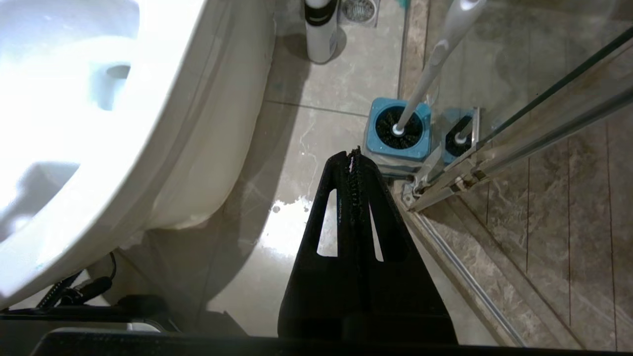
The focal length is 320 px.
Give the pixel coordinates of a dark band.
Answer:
(320, 15)

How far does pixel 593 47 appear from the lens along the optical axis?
7.72 inches

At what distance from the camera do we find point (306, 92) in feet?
2.462

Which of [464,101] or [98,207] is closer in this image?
[98,207]

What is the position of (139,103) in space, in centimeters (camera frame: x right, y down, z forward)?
(-16.2, -7.0, 28.4)

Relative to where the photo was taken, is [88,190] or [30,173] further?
[30,173]

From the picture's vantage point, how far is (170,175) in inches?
14.21

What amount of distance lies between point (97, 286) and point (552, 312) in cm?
83.4

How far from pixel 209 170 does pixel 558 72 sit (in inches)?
19.90

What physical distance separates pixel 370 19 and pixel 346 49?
0.102 m

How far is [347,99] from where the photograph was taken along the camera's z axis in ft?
2.425

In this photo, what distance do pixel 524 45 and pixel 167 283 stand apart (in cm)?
71.1

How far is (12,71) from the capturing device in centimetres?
41.9

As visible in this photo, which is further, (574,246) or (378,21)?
(378,21)

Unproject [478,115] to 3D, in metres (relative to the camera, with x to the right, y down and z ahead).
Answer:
(0.180, -0.073, 0.350)

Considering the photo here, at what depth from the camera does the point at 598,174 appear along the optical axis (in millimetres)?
685

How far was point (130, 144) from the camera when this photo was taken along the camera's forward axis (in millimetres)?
274

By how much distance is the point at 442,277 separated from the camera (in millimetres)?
631
